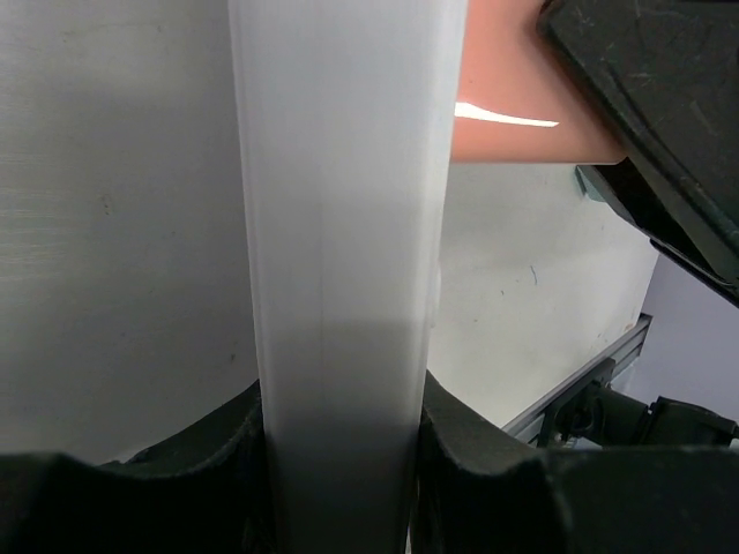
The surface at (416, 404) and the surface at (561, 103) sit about seven centimetres from each other.
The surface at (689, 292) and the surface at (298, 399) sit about seventy-seven centimetres from each other.
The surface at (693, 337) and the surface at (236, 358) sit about seventy-five centimetres from each other.
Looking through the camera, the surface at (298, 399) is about eight centimetres away.
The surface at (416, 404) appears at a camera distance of eight centimetres.
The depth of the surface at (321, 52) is six centimetres.
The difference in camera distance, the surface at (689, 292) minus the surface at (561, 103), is fifty-nine centimetres.
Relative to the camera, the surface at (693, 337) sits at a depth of sixty-eight centimetres.
